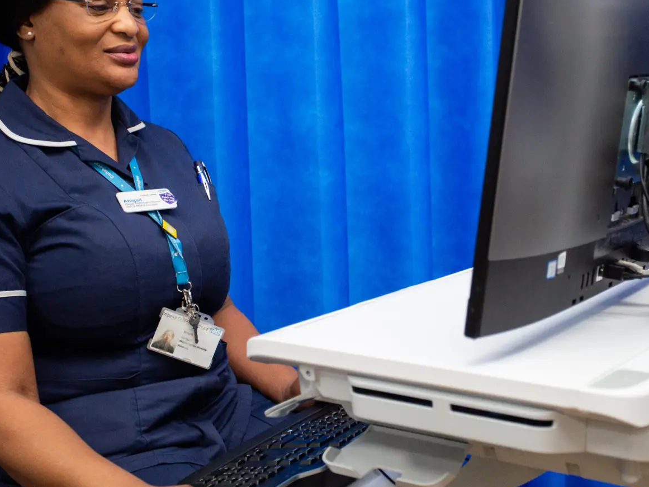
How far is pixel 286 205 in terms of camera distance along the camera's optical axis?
210cm

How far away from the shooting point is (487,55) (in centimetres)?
190

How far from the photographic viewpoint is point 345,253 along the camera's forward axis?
208 cm

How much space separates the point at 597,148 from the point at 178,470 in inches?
28.0

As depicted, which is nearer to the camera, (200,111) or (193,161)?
(193,161)

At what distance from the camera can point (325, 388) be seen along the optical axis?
0.98 metres

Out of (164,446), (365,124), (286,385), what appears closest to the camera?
(164,446)

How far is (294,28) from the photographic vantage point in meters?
2.04

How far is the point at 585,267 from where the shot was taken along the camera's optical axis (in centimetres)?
102

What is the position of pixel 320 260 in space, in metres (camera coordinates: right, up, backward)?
(-0.01, -0.04, -2.10)

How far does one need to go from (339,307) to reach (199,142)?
50cm

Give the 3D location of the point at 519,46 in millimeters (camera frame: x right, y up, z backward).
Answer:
(169, 171, -789)

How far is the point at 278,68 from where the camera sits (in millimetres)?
2066

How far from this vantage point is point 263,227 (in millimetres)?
2133

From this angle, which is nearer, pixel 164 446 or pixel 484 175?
pixel 484 175

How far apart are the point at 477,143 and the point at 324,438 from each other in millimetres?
1022

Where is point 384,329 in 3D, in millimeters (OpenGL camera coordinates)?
(68, -95, -1029)

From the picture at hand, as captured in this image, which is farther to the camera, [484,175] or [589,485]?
[589,485]

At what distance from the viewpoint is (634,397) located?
76 cm

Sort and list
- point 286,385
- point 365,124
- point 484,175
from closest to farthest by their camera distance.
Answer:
point 484,175, point 286,385, point 365,124

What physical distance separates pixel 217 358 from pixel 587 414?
2.63 feet

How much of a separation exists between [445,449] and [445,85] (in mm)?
1133

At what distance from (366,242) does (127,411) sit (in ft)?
2.77
